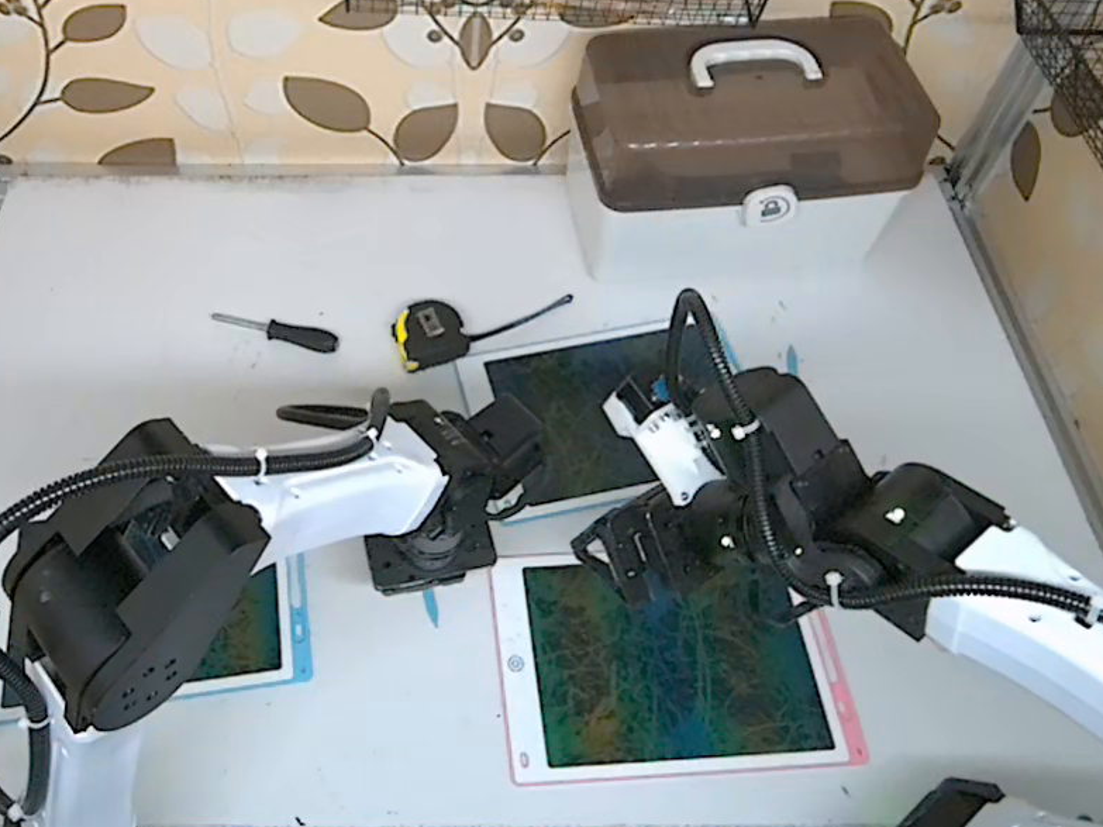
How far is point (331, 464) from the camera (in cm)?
59.4
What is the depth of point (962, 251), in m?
1.16
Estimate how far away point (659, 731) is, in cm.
83.5
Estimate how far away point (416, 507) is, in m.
0.65
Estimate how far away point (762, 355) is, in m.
1.07
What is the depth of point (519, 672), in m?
0.86
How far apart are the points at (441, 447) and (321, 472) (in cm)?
11.9
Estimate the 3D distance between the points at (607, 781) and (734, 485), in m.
0.33
